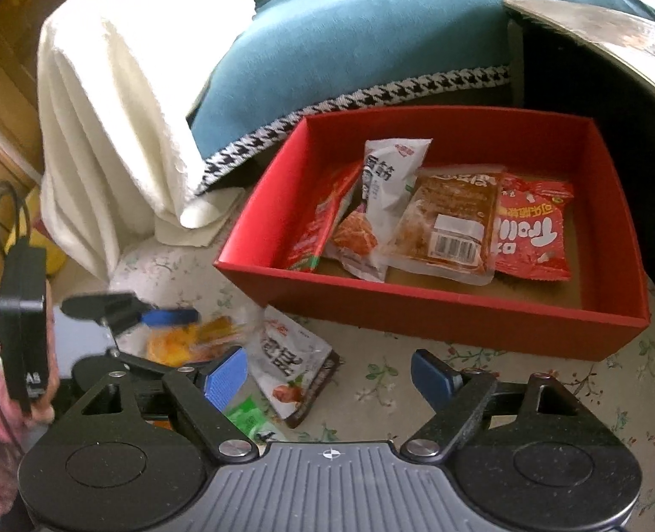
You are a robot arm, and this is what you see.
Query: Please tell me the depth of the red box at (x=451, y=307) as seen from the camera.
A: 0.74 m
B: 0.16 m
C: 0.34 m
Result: B
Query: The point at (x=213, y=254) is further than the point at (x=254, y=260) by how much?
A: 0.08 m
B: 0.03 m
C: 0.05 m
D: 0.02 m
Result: A
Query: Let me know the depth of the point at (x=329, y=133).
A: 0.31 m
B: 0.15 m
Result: A
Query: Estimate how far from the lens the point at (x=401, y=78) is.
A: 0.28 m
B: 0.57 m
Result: A
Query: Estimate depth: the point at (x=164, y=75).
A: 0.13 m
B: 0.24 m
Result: B
